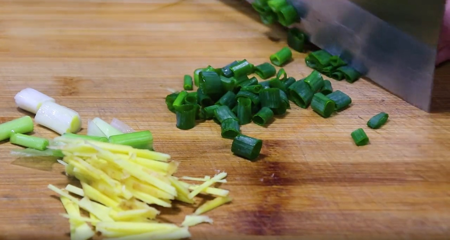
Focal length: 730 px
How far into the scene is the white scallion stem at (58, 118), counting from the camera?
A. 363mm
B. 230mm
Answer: A.
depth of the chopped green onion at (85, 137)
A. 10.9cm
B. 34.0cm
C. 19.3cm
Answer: B.
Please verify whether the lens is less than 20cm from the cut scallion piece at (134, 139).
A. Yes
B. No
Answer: B.
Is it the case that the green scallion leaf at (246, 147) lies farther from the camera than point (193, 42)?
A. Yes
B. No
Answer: B.
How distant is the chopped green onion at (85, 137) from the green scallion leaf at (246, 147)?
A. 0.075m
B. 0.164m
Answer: A.
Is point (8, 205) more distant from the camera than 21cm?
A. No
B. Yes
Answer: B.
